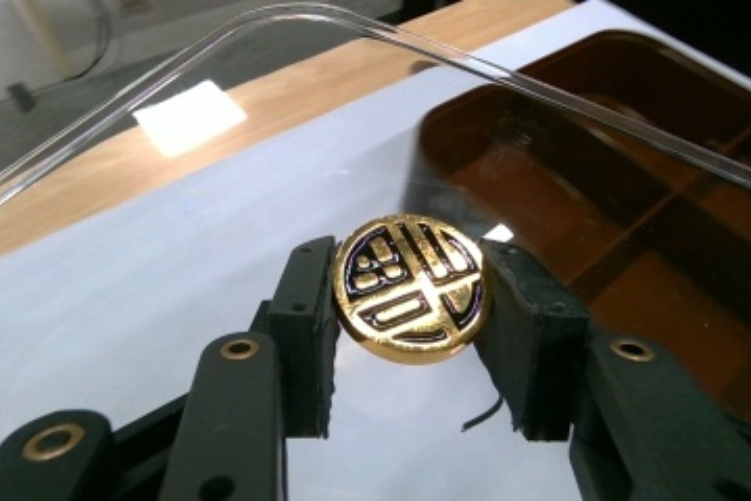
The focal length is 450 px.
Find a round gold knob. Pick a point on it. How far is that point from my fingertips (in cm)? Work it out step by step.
Where the fingertips would meet: pixel (405, 280), depth ≈ 11.4 cm
Round gold knob: pixel (409, 289), depth ≈ 9.1 cm
Forward = object depth - fingertip depth = 9.1 - 11.4 = -2.3 cm
Right of the fingertips ≈ -0.1 cm
Down from the fingertips ≈ 0.0 cm
Distance = √(forward² + right² + down²) = √((-2.3)² + (-0.1)² + 0.0²) = 2.3 cm
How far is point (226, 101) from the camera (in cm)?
39.0
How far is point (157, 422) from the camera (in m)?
0.07
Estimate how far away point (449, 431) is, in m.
0.23
